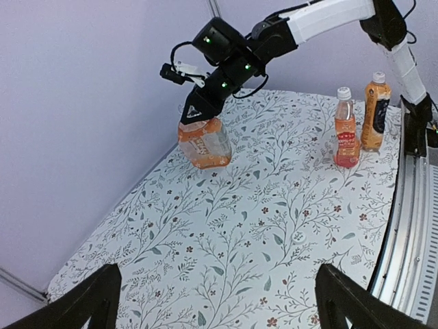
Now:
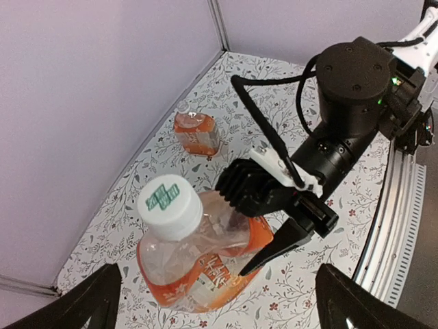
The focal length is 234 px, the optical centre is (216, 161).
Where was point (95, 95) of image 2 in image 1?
[111, 109]
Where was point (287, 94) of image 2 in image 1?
[293, 117]
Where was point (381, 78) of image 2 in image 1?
moved
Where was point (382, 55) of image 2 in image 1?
moved
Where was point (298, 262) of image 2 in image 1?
[303, 271]
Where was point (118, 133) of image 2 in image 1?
[130, 150]
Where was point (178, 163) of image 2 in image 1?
[184, 180]
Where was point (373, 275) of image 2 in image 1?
[394, 284]
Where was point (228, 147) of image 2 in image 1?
[234, 164]
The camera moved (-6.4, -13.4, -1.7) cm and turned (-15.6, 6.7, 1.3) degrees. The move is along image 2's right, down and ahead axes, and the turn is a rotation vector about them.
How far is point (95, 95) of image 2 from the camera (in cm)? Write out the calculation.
In image 1: (111, 109)
Lens distortion: too large to triangulate
Estimated depth ≈ 55.7 cm
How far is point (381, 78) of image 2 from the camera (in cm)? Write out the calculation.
In image 1: it moved, so can't triangulate
Estimated depth ≈ 12.9 cm
